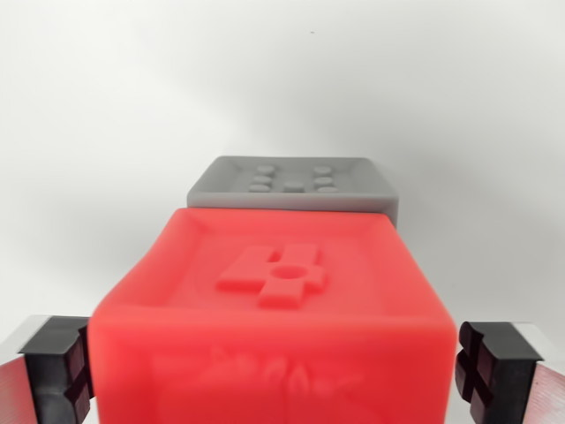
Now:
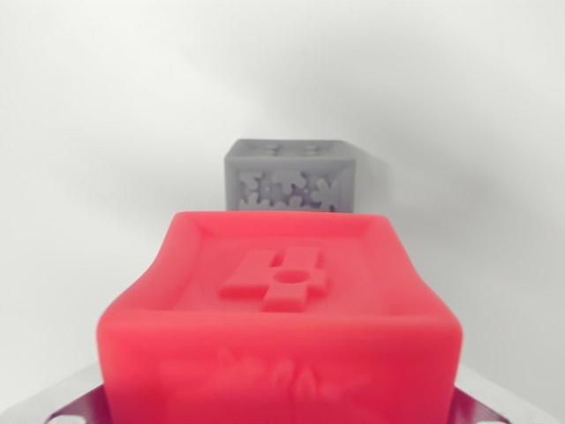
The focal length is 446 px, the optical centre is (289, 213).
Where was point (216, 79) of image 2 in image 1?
[186, 70]
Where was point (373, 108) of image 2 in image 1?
[413, 112]
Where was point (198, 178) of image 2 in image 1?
[161, 211]
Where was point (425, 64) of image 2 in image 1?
[490, 50]
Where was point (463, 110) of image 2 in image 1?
[543, 117]
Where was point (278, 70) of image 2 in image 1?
[276, 57]
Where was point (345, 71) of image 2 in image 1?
[374, 58]
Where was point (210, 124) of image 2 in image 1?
[178, 134]
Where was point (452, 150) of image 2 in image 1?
[524, 173]
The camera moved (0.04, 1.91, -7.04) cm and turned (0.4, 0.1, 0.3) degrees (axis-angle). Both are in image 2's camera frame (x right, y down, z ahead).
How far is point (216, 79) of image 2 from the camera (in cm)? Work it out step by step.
In image 1: (186, 70)
Lens distortion: small
With the camera's turn undone = (186, 70) rotated by (-0.4, -0.1, -0.3) degrees = (185, 74)
Shift in x = 185 - 216 = -31 px
Pixels from centre = 185 - 289 = -104 px
Depth = (focal length × move right - pixels from centre × move ahead) / shift = (446 × 0.04 - (-104) × (-7.04)) / (-31) = (17.84 - 732.16) / (-31) = -714.32 / (-31) = 23.0 cm
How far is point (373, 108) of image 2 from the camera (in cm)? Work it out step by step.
In image 1: (413, 112)
Lens distortion: small
With the camera's turn undone = (413, 112) rotated by (-0.4, -0.1, -0.3) degrees = (411, 115)
Shift in x = 411 - 373 = 38 px
Pixels from centre = 411 - 289 = 122 px
Depth = (focal length × move right - pixels from centre × move ahead) / shift = (446 × 0.04 - 122 × (-7.04)) / 38 = (17.84 - (-858.88)) / 38 = 876.72 / 38 = 23.1 cm
